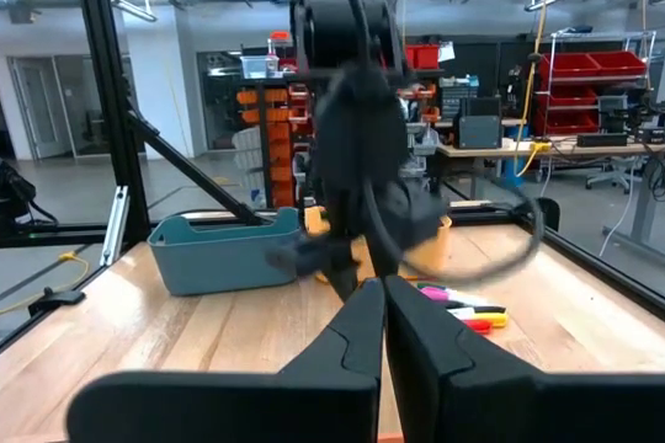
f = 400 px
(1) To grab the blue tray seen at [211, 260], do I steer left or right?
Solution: left
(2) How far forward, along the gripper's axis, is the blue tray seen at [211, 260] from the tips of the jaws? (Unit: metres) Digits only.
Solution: 0.370
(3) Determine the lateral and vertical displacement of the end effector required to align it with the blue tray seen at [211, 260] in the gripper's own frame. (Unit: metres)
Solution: left: 0.179 / down: 0.171
